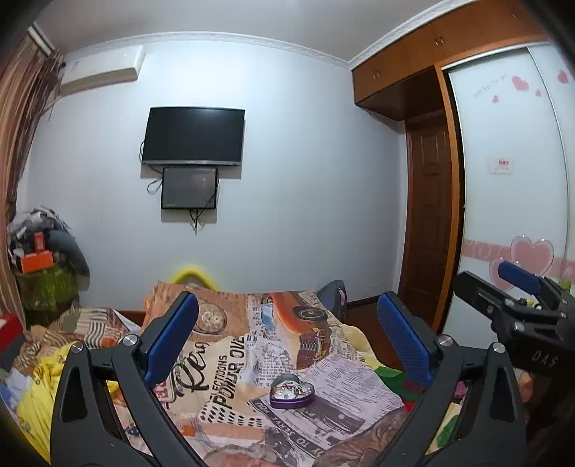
**Depth of point (389, 248) from the viewer? (in m)**
2.22 metres

**Depth of point (243, 61) from the viewer? (in m)**
1.45 metres

**Depth of point (338, 73) from the viewer? (in m)**
1.78 metres

**Depth of point (270, 216) from the viewer? (in m)**
1.70 metres

**Depth of point (455, 200) from the viewer? (in m)**
1.02 metres

**Depth of point (349, 177) from the viewer? (in m)**
1.92 metres

